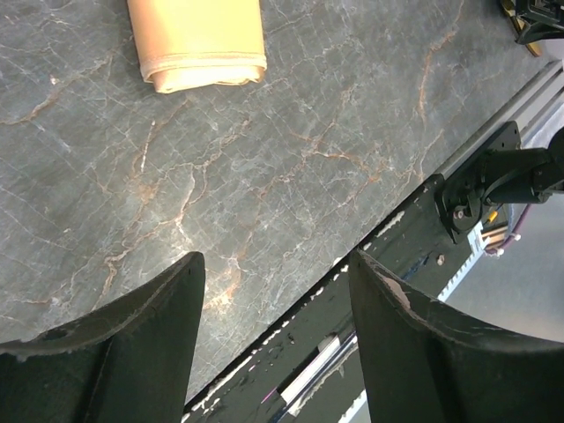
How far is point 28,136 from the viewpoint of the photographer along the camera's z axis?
7.80 inches

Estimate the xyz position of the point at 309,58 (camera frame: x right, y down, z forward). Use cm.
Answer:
(2.2, -12.3, 30.6)

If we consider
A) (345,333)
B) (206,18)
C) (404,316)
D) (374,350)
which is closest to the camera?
(404,316)

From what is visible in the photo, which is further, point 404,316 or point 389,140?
point 389,140

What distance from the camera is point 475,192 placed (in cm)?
43.5

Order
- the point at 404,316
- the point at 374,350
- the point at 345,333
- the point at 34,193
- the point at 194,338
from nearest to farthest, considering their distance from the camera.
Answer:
the point at 404,316 → the point at 374,350 → the point at 194,338 → the point at 34,193 → the point at 345,333

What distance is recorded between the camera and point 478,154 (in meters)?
0.450

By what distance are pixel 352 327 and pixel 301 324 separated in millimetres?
59

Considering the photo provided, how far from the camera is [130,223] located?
0.754ft

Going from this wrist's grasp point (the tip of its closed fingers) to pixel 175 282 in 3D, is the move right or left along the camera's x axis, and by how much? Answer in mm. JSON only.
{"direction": "left", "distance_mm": 28}

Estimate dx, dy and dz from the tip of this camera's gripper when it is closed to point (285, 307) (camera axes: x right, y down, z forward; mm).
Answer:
(5, 57, 151)

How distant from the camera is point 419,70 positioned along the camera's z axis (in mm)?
391

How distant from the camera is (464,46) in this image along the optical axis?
0.440 m

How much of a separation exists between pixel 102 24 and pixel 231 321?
20.6cm

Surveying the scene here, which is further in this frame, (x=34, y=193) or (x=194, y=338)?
(x=34, y=193)

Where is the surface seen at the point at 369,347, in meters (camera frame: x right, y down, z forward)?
(0.027, 0.041, 0.115)

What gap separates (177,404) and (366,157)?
0.284m

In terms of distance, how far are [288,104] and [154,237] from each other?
0.143m

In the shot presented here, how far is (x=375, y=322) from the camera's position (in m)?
0.107

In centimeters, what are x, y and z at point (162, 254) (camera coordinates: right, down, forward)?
(-7.6, 2.7, 24.2)

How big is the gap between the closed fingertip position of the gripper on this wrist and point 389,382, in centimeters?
6.6

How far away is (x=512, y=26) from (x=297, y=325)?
19.35 inches

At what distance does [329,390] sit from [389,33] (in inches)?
13.08

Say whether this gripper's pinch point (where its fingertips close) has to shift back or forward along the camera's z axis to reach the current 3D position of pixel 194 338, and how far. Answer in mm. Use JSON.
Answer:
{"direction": "back", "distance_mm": 19}

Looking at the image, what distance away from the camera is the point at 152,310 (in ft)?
0.294

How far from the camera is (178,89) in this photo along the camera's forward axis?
22.9cm

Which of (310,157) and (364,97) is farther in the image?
(364,97)
